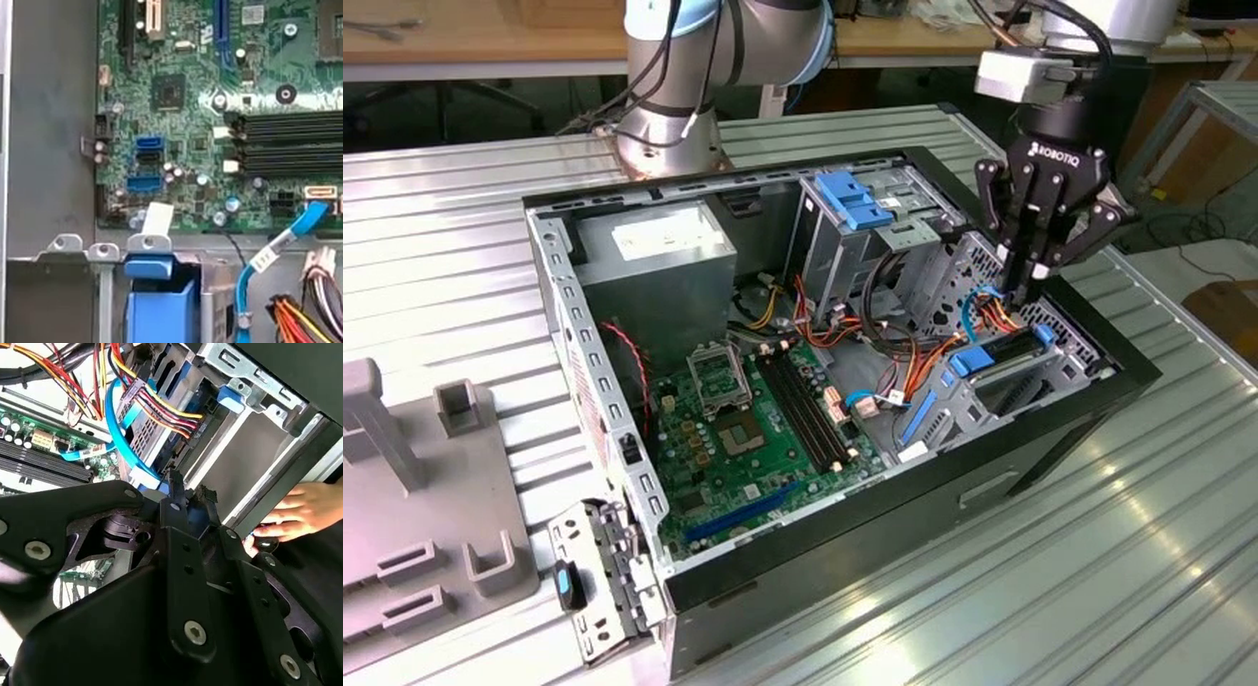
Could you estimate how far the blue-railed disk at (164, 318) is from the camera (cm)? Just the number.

20.7

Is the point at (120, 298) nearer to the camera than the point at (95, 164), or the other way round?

point at (120, 298)

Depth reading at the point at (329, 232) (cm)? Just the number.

34.1

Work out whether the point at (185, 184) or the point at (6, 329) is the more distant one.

point at (185, 184)

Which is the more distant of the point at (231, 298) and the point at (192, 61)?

point at (192, 61)

